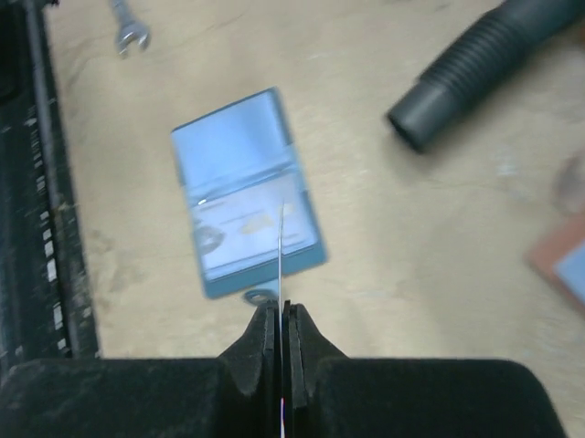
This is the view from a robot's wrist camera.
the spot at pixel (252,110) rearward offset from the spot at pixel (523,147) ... 6 centimetres
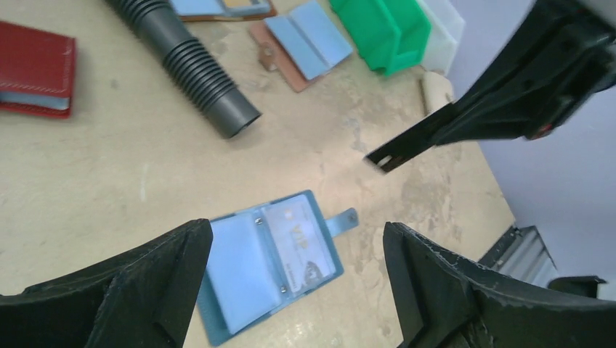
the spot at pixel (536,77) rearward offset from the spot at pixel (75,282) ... 15 centimetres
